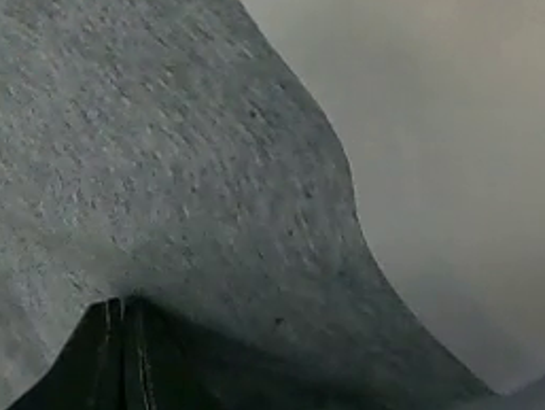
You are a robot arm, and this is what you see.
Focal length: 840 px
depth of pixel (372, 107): 108 mm
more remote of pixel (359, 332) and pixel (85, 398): pixel (359, 332)
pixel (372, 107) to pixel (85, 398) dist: 50 mm
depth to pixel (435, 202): 109 mm
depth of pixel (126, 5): 121 mm
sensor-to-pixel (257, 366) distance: 135 mm
